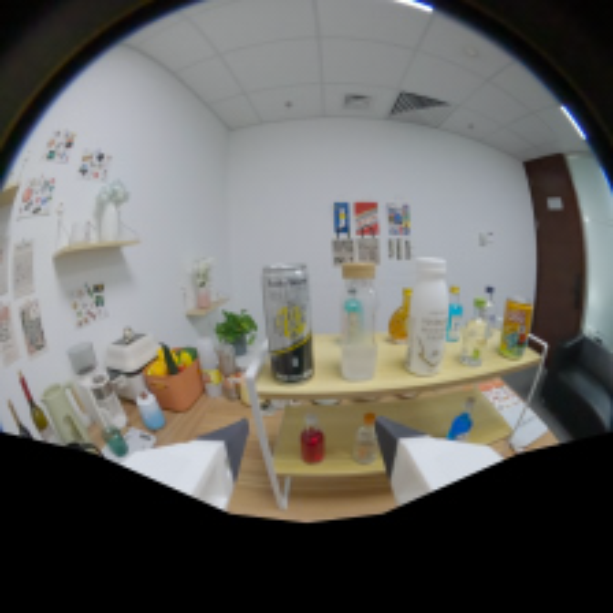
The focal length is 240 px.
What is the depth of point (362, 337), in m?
0.27
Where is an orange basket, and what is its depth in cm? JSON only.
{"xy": [176, 392], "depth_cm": 65.5}
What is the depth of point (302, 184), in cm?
190.0
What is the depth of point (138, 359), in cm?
66.9
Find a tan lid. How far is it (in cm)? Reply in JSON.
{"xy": [359, 269], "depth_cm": 25.6}
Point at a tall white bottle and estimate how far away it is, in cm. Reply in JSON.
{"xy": [428, 318], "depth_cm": 25.7}
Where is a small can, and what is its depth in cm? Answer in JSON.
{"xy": [283, 285], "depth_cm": 25.3}
